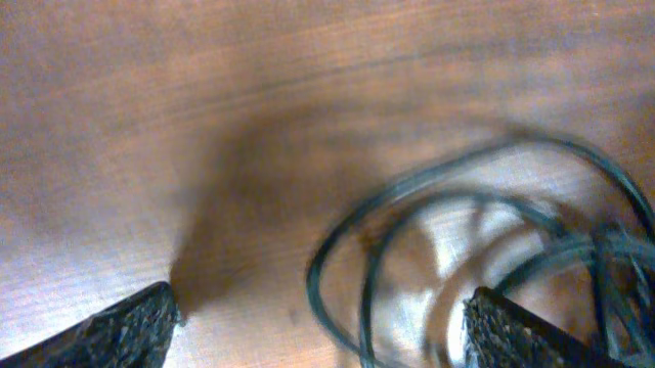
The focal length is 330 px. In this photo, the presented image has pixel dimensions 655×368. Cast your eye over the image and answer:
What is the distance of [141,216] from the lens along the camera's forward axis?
9.5 cm

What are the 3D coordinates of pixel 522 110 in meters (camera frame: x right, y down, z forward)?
(0.061, -0.023, 0.103)

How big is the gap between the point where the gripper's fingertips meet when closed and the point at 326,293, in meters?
0.01

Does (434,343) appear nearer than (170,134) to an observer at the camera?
No

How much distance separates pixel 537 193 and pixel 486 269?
30 mm

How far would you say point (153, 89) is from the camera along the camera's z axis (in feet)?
0.30

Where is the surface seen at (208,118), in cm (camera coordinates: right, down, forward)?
(-3.4, -1.9, 9.3)

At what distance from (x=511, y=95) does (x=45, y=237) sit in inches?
5.64

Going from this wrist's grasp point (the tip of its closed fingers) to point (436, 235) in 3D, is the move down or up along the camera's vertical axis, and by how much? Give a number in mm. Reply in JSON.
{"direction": "up", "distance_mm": 17}

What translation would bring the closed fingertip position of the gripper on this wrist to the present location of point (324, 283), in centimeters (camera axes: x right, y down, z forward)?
(0.0, -0.3, 0.9)

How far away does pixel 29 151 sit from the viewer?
0.09 metres

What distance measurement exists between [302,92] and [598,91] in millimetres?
95

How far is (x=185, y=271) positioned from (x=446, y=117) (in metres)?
0.09

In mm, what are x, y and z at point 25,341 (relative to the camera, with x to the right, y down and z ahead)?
(-89, 46, 97)

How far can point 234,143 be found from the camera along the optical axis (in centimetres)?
9.5

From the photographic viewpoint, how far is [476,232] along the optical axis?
0.354 ft

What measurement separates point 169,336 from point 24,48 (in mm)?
85

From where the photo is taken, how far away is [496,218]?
10.8 cm

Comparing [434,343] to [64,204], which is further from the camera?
[434,343]

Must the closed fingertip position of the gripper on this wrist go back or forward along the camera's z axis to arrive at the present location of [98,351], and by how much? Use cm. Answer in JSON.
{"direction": "back", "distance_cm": 3.2}

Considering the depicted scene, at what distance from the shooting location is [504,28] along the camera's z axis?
0.10m

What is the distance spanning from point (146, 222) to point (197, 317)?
0.03 metres

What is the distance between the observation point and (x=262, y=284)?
4.03 inches

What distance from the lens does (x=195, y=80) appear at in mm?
91
